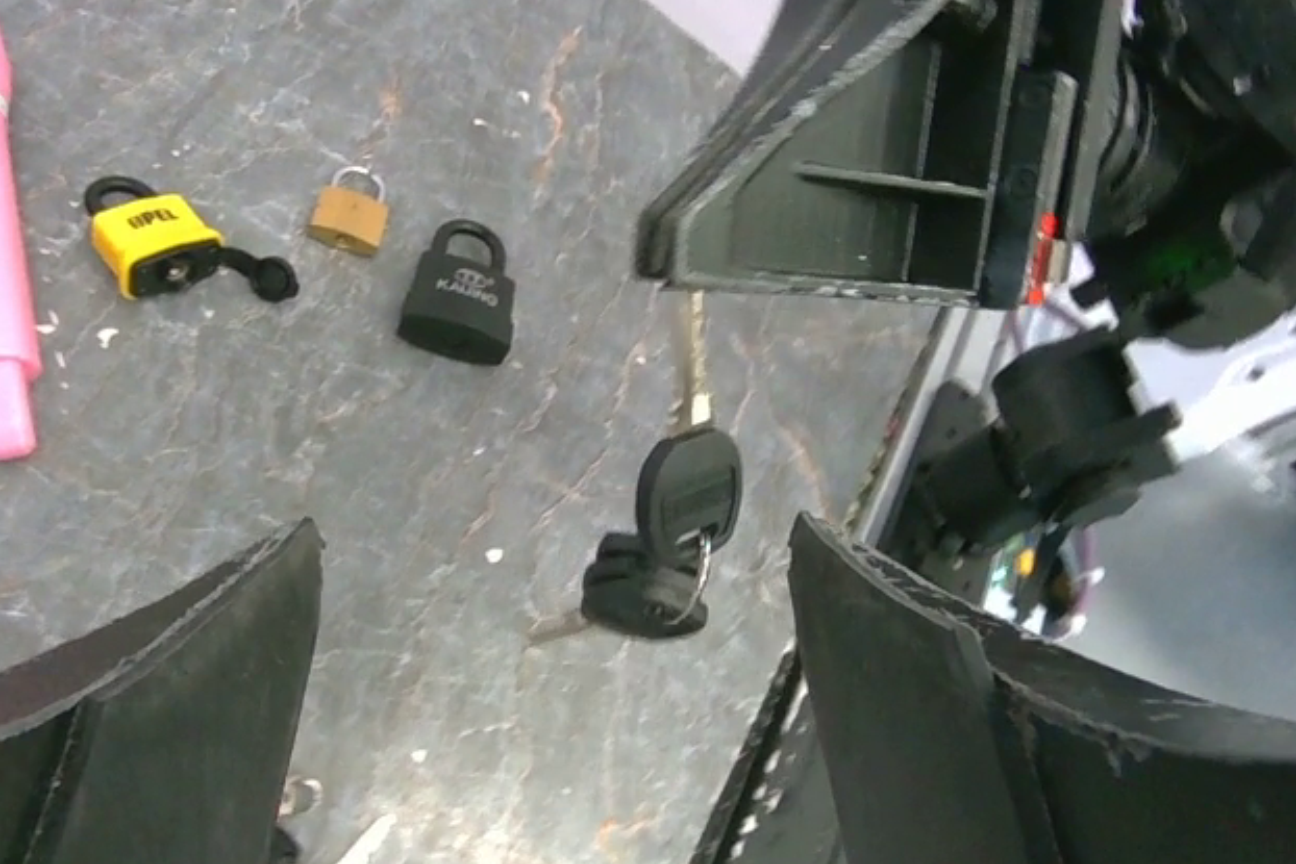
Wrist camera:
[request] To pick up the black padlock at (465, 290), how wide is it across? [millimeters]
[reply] Roughly 51 millimeters.
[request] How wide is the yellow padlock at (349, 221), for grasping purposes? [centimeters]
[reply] Roughly 3.6 centimeters.
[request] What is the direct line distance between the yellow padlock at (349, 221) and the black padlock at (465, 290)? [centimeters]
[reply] Roughly 7.4 centimeters.
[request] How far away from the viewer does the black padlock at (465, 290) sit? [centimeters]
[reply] Roughly 46.3 centimeters.
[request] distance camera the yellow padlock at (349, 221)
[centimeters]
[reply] Roughly 47.5 centimeters.
